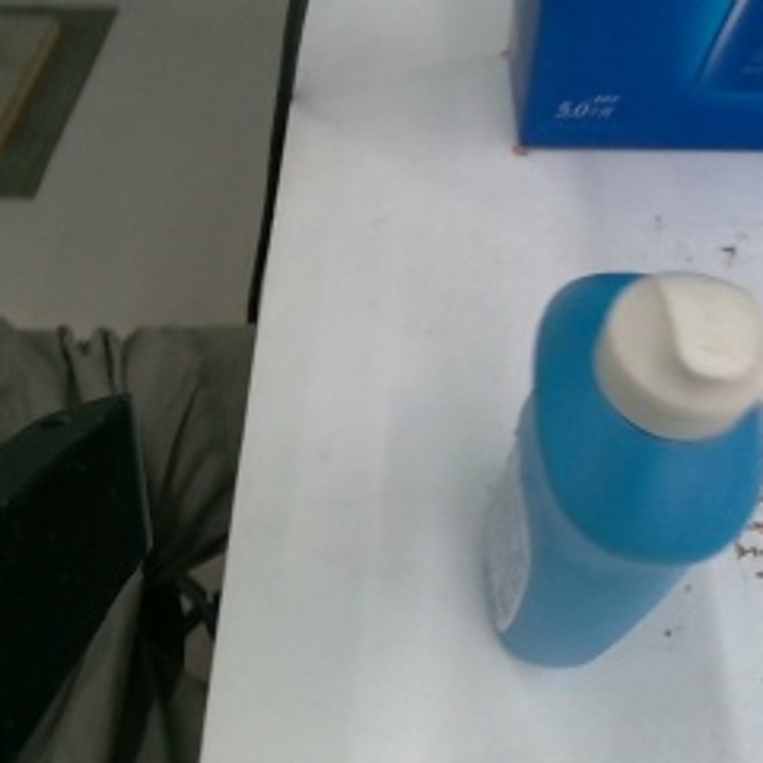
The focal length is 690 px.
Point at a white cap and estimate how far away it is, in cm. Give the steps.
Pixel: (688, 348)
Opposite edges: (686, 274), (686, 437)
Apparent span = 437 - 274 = 163 px
Real span: about 3.1 cm
Depth = focal length * real span / apparent span = 690 * 3.1 / 163 = 13.1 cm
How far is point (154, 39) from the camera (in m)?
1.53
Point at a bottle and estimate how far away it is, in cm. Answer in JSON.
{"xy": [631, 488], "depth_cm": 14.5}
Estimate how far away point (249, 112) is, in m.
1.41
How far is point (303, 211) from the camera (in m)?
0.40
